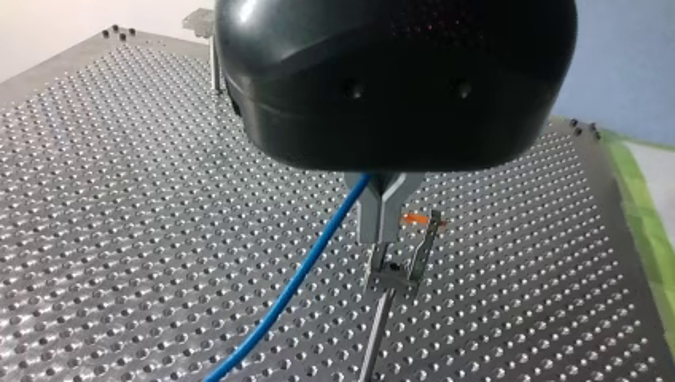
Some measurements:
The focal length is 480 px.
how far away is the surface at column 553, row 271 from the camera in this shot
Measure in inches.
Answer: About 18.9 in.
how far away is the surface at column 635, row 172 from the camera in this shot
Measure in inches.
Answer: About 26.2 in.
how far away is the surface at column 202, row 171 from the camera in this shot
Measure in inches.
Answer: About 21.1 in.
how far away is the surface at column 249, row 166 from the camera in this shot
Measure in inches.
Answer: About 21.9 in.
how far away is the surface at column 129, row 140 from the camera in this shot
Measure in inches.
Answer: About 22.3 in.
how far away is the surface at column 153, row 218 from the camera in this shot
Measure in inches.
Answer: About 18.3 in.
